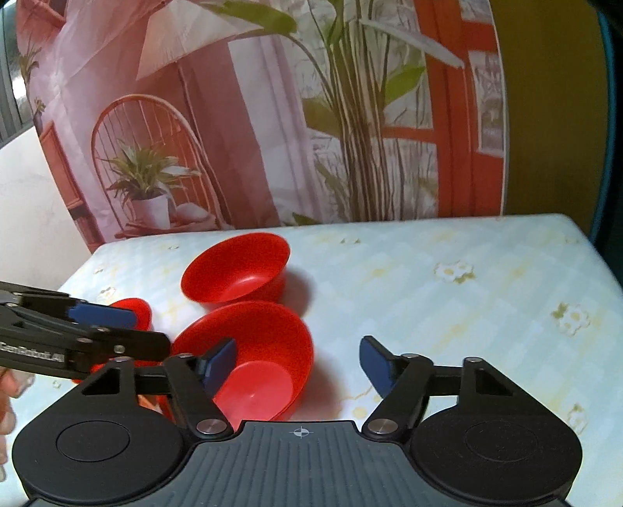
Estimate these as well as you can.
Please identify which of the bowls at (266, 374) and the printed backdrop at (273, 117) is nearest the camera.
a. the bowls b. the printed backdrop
a.
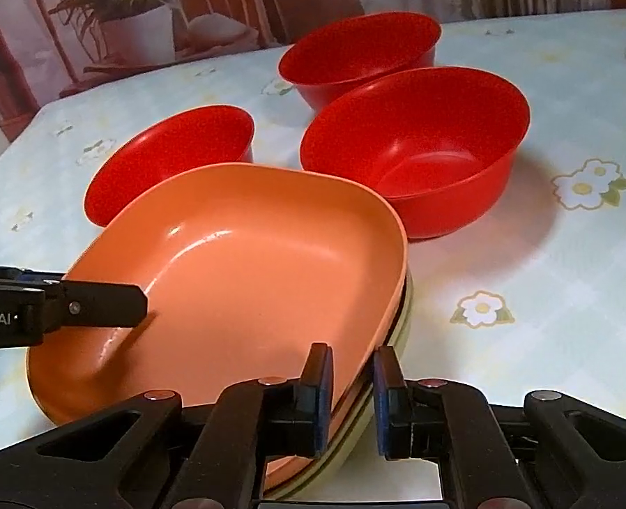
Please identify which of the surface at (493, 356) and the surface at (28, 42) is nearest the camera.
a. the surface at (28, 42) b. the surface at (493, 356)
b.
